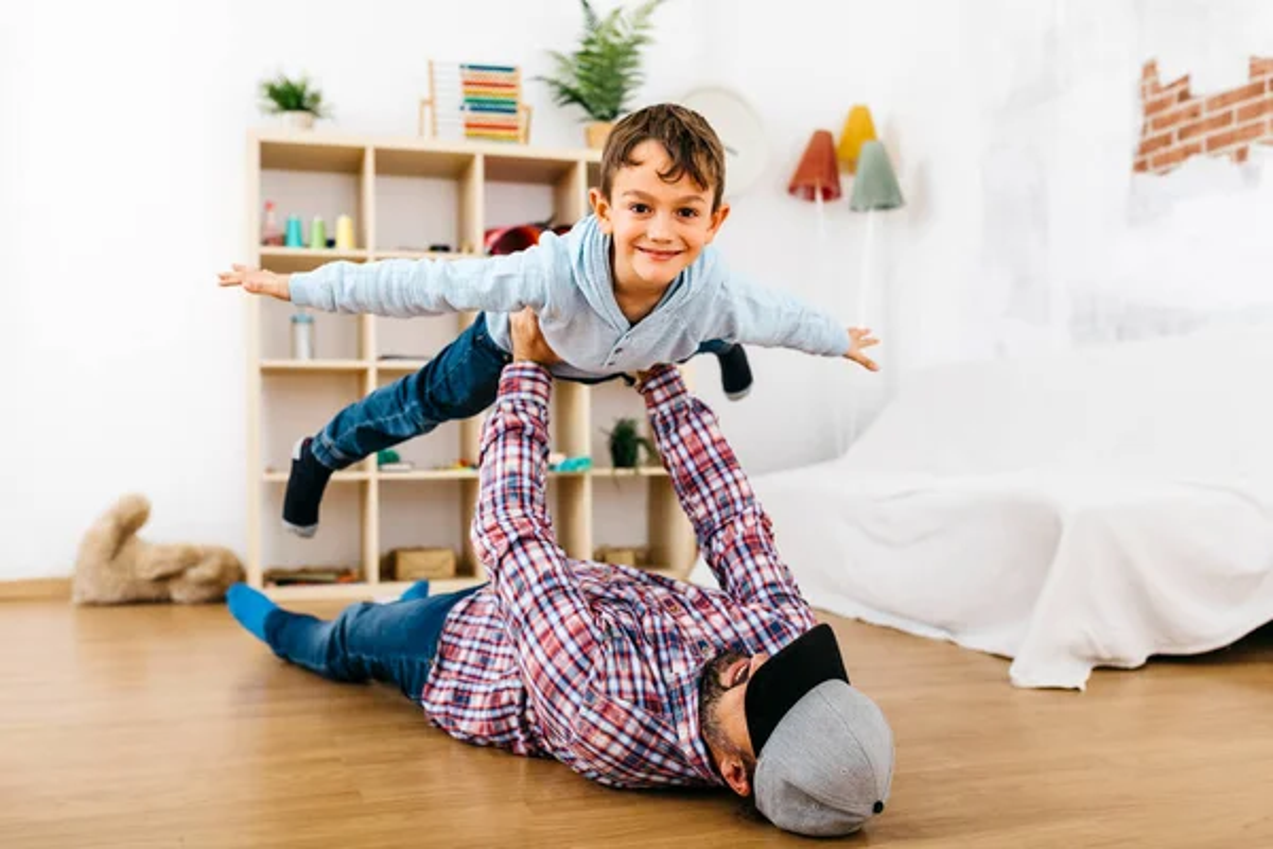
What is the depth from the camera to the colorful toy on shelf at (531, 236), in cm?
385.5
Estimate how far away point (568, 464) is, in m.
4.12
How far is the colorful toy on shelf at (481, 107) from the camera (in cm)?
419.5
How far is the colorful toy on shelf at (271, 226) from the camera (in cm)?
408.6
